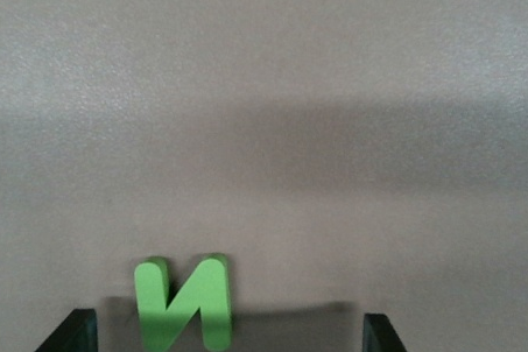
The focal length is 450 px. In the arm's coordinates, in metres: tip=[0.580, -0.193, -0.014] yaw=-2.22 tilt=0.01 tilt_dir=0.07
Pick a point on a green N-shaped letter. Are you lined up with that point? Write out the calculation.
Green N-shaped letter: pixel (163, 318)
Spot straight below the gripper: (230, 334)
Gap right in the image ≈ -0.020 m
Gap up in the image ≈ 0.012 m
Image right, in the arm's axes = (cos(yaw), sin(yaw)) = (cos(-2.22), sin(-2.22)) = (-0.605, -0.797)
Image up, in the arm's axes = (-sin(yaw), cos(yaw)) = (0.797, -0.605)
Move = gap right * image right + gap up * image up = -0.020 * (-0.605, -0.797) + 0.012 * (0.797, -0.605) = (0.022, 0.009) m
Target = tip + move = (0.580, -0.193) + (0.022, 0.009) = (0.602, -0.184) m
Length of the move = sqrt(0.022^2 + 0.009^2) = 0.024 m
Lined up (within 0.02 m)? 0.024 >= 0.02, so no
